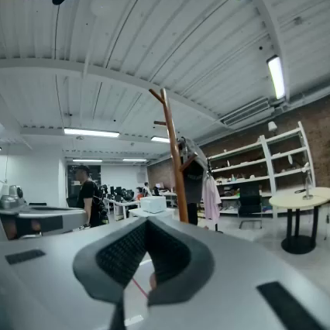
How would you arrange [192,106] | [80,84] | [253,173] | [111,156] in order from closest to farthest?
[80,84] < [192,106] < [253,173] < [111,156]

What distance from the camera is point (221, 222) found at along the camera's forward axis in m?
2.857

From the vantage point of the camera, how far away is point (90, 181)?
1.433 meters

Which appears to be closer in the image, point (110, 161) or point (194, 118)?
point (194, 118)

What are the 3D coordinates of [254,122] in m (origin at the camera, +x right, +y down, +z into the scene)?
(2.613, -1.154, 2.897)

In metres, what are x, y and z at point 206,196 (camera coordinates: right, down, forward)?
(0.849, 0.640, 2.344)

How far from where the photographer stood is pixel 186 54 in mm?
1222

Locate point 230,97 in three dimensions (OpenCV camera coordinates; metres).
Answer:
(1.506, -1.472, 2.253)

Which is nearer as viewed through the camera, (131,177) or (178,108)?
(178,108)

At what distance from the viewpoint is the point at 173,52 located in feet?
3.814

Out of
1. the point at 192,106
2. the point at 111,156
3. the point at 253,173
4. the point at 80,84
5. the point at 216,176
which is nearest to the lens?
the point at 80,84

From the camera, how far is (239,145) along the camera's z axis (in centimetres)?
324.7

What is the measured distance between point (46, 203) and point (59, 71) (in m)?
3.791

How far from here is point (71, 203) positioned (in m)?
3.084

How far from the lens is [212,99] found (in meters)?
2.305

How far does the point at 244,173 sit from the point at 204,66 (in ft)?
9.058

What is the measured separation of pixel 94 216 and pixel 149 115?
2.322 m

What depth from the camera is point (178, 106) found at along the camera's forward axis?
237.5 cm

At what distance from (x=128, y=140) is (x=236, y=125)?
321.8 cm

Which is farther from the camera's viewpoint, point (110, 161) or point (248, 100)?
point (110, 161)

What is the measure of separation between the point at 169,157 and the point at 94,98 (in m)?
3.822

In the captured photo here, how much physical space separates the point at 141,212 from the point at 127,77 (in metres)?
2.247

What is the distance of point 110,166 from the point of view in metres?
4.367
